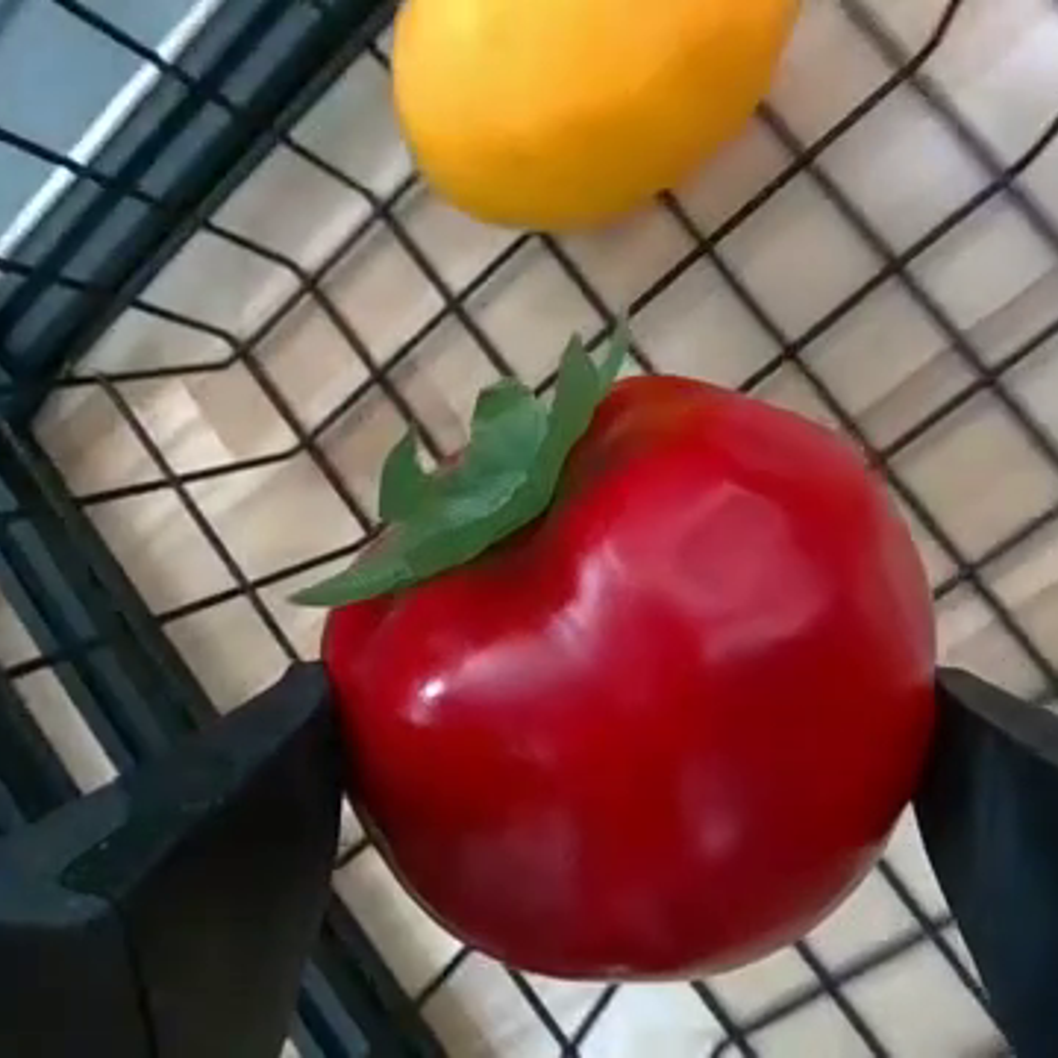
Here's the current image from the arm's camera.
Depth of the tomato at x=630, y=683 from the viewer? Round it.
8 cm.
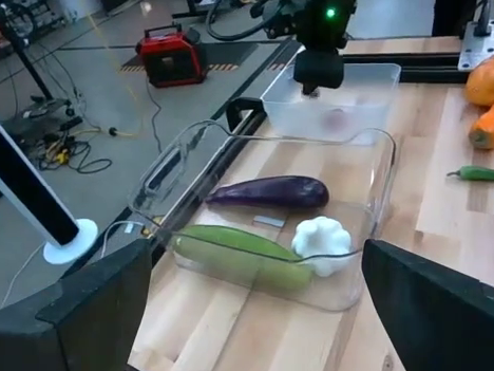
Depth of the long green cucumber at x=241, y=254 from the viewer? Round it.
36 cm.
